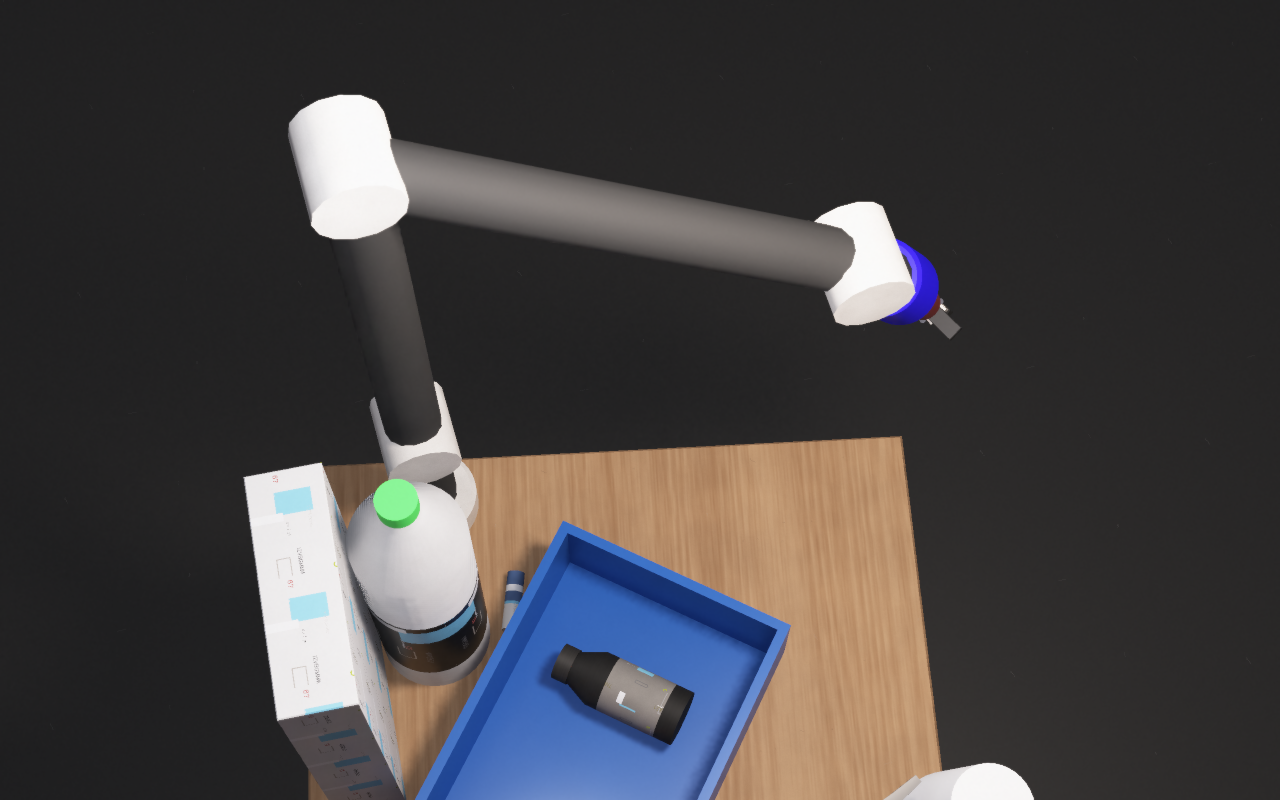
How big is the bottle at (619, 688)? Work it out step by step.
Physical size: about 11.2 cm
Opposite edges: (557, 659), (684, 719)
Size in the image = sqrt((684 - 557)^2 + (719 - 659)^2) = 140 px
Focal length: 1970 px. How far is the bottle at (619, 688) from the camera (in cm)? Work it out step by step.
Depth = focal length * physical size / size in the image = 1970 * 11.2 / 140 = 157.6 cm
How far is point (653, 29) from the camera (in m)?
2.610
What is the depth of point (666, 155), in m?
2.532
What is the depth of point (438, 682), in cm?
158.8
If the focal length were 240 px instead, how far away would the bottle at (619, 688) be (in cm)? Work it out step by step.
Depth = focal length * physical size / size in the image = 240 * 11.2 / 140 = 19.2 cm
